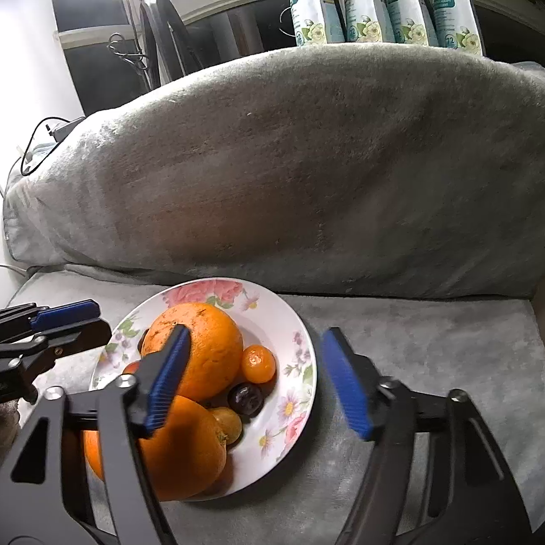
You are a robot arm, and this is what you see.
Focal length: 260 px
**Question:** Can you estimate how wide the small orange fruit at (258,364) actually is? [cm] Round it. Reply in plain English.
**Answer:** About 2 cm.

